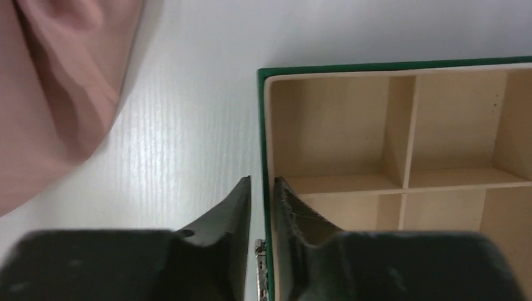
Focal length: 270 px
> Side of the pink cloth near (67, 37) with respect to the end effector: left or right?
left
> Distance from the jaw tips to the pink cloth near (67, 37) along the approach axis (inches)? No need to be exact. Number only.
2
